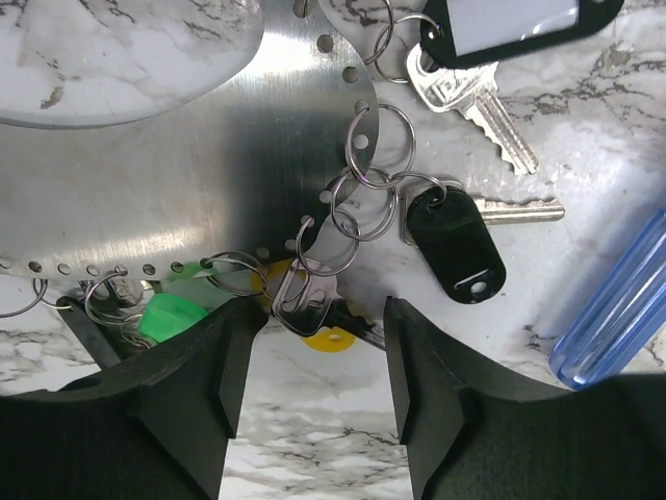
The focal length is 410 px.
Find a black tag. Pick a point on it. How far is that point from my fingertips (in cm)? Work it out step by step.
Where the fingertips would meet: at (317, 306), depth ≈ 14.9 cm
Black tag: at (450, 231), depth ≈ 13.1 cm
Forward = object depth - fingertip depth = 13.1 - 14.9 = -1.8 cm
Right of the fingertips ≈ 4.3 cm
Down from the fingertips ≈ -2.6 cm
Total distance = √(forward² + right² + down²) = √((-1.8)² + 4.3² + (-2.6)²) = 5.3 cm
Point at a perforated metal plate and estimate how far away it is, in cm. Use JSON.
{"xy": [219, 174], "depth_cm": 12.6}
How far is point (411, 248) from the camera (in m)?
0.14
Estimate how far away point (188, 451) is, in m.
0.08
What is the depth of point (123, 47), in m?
0.11
